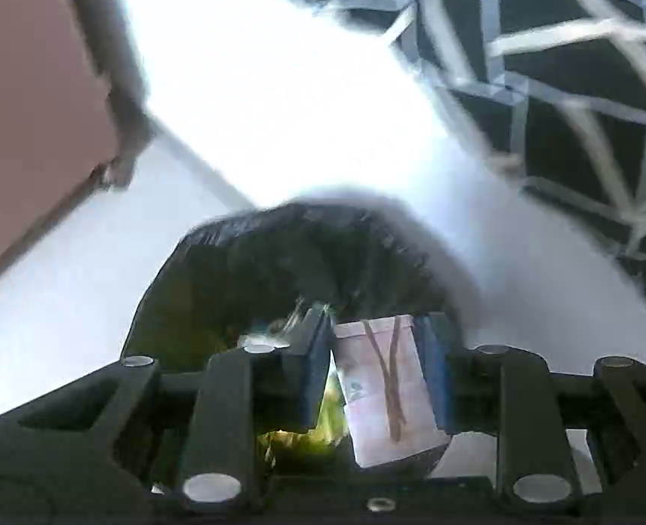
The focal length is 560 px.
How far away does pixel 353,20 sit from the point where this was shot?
364mm.
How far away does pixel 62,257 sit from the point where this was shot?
881mm.
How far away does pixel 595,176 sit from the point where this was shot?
317mm.
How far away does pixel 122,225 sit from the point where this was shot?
910mm.
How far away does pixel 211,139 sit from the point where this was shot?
808mm.
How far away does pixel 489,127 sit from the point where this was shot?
348mm.
